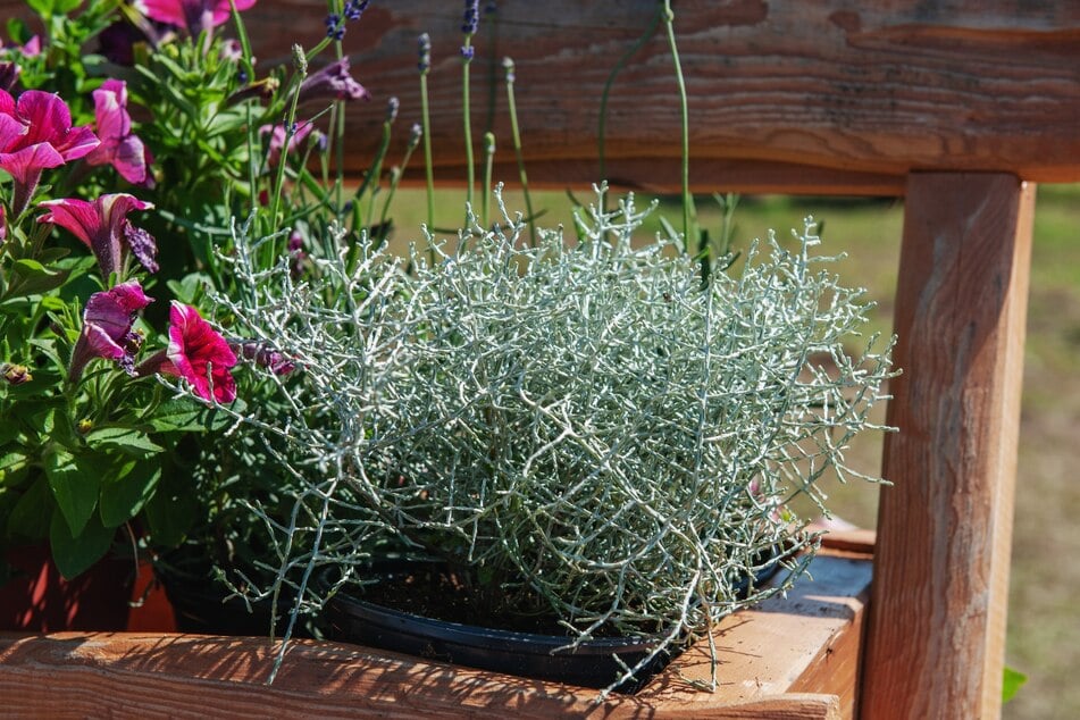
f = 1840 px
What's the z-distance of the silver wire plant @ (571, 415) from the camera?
82.9 centimetres
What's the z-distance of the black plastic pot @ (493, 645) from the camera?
82.5 centimetres
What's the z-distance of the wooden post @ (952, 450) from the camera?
101.6 centimetres
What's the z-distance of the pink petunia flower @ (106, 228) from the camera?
85.3 centimetres
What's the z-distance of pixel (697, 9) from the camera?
108.5 centimetres
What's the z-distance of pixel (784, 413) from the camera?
82.3 centimetres
